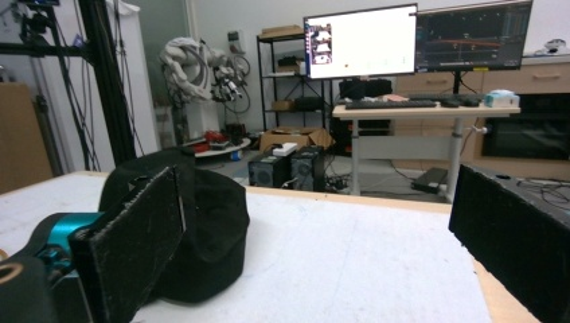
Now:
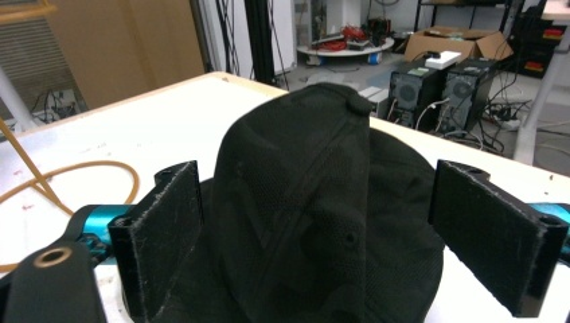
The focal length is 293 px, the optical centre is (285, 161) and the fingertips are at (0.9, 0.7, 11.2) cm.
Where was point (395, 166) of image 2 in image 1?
[217, 184]
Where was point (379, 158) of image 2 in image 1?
[208, 182]
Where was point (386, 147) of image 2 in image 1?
[211, 177]
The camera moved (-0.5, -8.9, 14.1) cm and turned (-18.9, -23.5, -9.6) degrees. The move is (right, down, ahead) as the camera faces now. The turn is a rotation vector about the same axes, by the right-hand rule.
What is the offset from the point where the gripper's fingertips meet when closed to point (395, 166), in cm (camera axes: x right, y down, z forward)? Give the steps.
Same point in image 1: (217, 184)
Lens distortion: small
Corrected for the turn = (217, 184) rotated by (18.9, 23.5, 9.6) degrees = (345, 83)
Parallax in y = 83 - 166 = -83 px
Pixels from centre = 83 - 161 = -78 px
Depth = (focal length * move down - pixels from centre * move ahead) / parallax = (293 * (-8.9) - (-78) * 14.1) / (-83) = (-2607.7 - (-1099.8)) / (-83) = -1507.9 / (-83) = 18.2 cm
Right of the camera = (x - centre x) * depth / focal length = (395 - 285) * 18.2 / 293 = 6.8 cm
Down from the camera = (y - centre y) * depth / focal length = (166 - 161) * 18.2 / 293 = 0.3 cm
Offset = (right, down, depth) - fingertips = (6.8, 0.3, 18.2) - (0.9, 0.7, 11.2) = (5.9, -0.4, 7.0) cm
Between the fingers? no
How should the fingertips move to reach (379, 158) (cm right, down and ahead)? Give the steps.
Same point in image 1: (208, 182)
Lens distortion: small
Corrected for the turn = (208, 182) rotated by (18.9, 23.5, 9.6) degrees = (336, 80)
Parallax in y = 80 - 158 = -78 px
Pixels from centre = 80 - 161 = -81 px
Depth = (focal length * move down - pixels from centre * move ahead) / parallax = (293 * (-8.9) - (-81) * 14.1) / (-78) = (-2607.7 - (-1142.1)) / (-78) = -1465.6 / (-78) = 18.8 cm
Right of the camera = (x - centre x) * depth / focal length = (379 - 285) * 18.8 / 293 = 6.0 cm
Down from the camera = (y - centre y) * depth / focal length = (158 - 161) * 18.8 / 293 = -0.2 cm
Offset = (right, down, depth) - fingertips = (6.0, -0.2, 18.8) - (0.9, 0.7, 11.2) = (5.1, -0.9, 7.6) cm
Between the fingers? no
